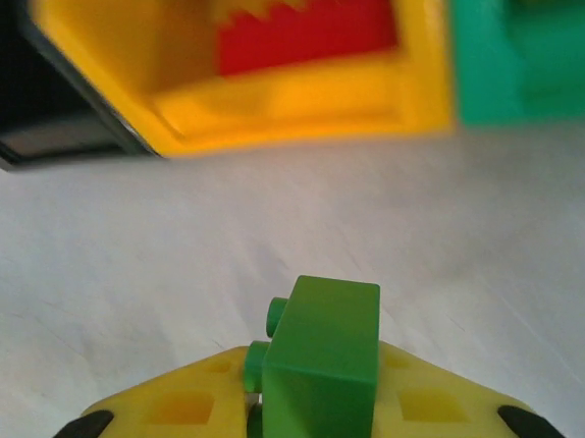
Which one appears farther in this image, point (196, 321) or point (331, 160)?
point (196, 321)

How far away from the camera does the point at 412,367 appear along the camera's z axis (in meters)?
0.076

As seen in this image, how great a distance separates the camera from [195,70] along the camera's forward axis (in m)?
0.175

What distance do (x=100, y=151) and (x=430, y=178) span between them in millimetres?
150

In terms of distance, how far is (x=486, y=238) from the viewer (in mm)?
149

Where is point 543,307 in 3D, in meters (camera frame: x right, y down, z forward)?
(0.091, 0.032, 0.142)

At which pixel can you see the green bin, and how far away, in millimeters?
(525,61), 97 millimeters

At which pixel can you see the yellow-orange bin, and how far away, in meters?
[281, 97], 0.133 meters

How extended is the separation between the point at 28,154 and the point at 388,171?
0.190m

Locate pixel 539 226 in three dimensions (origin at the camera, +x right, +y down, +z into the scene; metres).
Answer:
(0.088, 0.003, 0.140)

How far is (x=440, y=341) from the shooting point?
0.160 meters

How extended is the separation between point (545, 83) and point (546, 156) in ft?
0.150

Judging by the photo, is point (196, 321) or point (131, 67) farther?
point (196, 321)

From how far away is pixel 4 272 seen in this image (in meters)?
0.298

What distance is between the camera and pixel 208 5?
0.185 metres

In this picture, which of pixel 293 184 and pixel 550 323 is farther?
pixel 293 184

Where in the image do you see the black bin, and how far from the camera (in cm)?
(37, 102), 23.5 cm

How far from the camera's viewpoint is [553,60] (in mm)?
96

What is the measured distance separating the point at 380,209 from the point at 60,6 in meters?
0.133

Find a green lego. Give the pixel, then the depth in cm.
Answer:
[323,367], 6.6 cm

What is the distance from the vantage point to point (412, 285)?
0.535 feet
